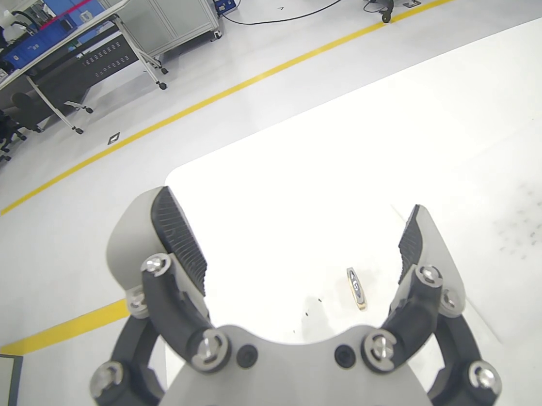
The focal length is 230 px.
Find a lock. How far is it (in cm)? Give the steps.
Location: (357, 288)
Opposite edges: (349, 267), (363, 310)
Apparent span = sqrt((363 - 349)**2 + (310 - 267)**2) = 45 px
Real span ~ 5.2 cm
Distance = focal length * real span / apparent span = 230 * 5.2 / 45 = 26.6 cm
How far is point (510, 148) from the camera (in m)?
0.327
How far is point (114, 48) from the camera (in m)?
2.055
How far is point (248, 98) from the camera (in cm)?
177.6
